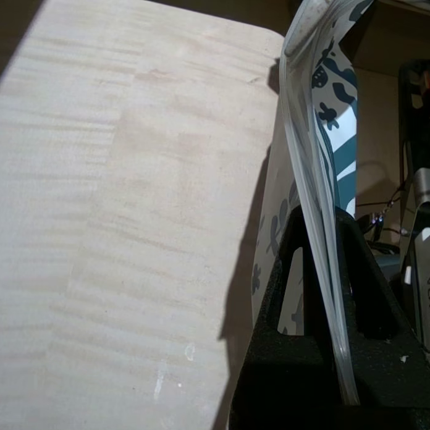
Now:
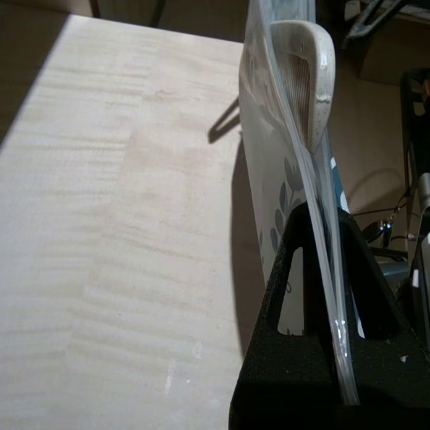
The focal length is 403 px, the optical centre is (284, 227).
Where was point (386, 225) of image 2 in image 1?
[378, 219]
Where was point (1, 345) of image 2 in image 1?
out of view
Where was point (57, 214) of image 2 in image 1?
[39, 199]
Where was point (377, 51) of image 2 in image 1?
[372, 39]
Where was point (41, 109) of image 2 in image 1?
[22, 83]
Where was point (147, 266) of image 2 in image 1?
[137, 260]
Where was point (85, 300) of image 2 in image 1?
[69, 295]
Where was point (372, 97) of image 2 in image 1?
[364, 86]
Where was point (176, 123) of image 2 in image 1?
[170, 106]
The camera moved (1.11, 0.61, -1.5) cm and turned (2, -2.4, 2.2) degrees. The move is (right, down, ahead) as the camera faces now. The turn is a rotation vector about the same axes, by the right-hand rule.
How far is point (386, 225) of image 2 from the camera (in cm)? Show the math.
Same point in image 1: (378, 219)
Lens distortion: small
Without the rotation = (378, 219) rotated by (-2, 2.4, -2.2) degrees = (396, 229)
Disparity in x = 396 - 386 = 10 px
Pixels from centre = 396 - 284 = 112 px
Depth = (focal length × move right - pixels from centre × move ahead) / disparity = (403 × 1.11 - 112 × (-1.5)) / 10 = (447.33 - (-168)) / 10 = 615.33 / 10 = 61.5 cm
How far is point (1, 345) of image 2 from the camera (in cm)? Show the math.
Same point in image 1: out of view, so can't triangulate
Depth ≈ 21.6 cm
